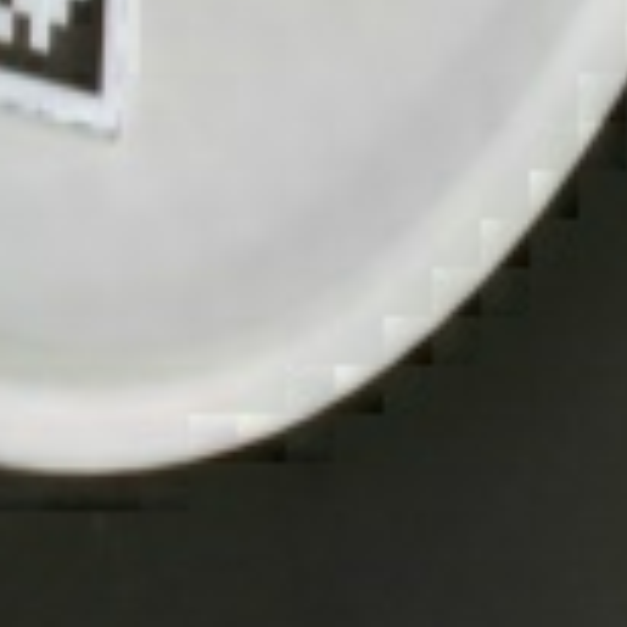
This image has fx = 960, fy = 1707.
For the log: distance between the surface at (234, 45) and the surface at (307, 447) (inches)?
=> 1.5 inches.
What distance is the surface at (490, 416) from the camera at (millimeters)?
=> 152 millimeters.
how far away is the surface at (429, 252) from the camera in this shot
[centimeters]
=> 14.2 centimeters.
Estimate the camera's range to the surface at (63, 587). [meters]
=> 0.158 meters.
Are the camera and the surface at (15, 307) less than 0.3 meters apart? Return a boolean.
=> True
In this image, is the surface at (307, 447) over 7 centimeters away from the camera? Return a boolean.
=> True
